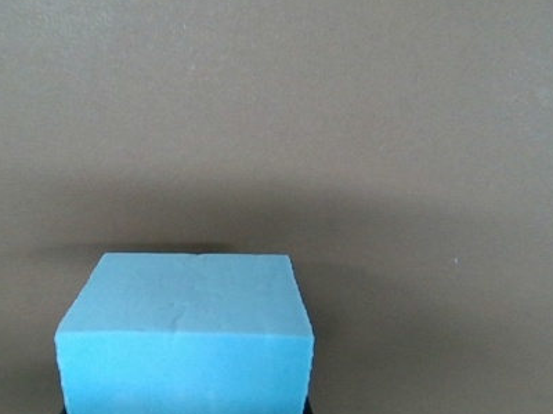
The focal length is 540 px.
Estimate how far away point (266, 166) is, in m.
0.186
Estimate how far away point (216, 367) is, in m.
0.129
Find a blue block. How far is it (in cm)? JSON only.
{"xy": [185, 349], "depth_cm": 12.8}
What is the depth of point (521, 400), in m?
0.220
